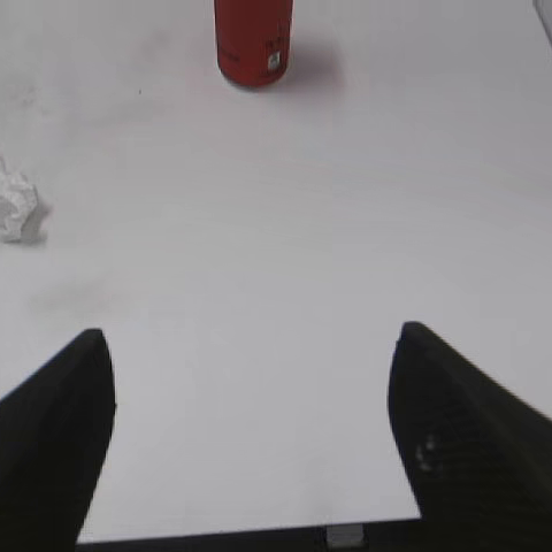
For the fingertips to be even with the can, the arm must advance 31.6 centimetres.
